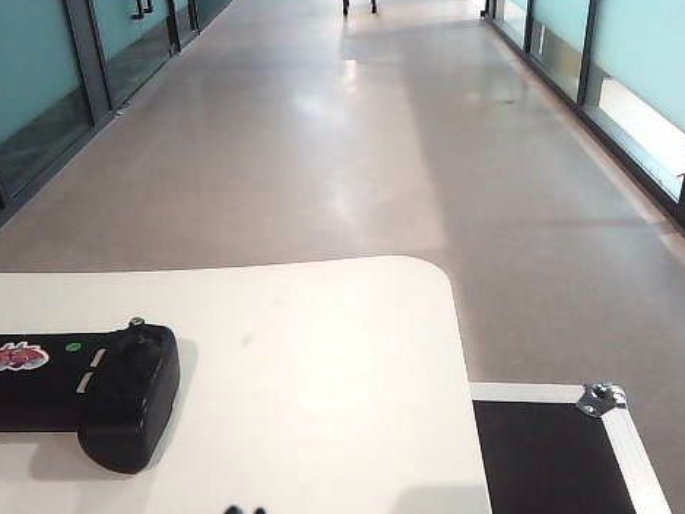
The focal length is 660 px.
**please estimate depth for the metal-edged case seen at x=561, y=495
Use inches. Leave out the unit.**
22.8

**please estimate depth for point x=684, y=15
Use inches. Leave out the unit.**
83.2

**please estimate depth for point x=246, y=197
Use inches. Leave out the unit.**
98.1

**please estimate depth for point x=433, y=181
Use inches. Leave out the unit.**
100.3

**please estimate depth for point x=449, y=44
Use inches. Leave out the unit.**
177.2

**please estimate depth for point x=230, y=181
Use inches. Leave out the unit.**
103.5

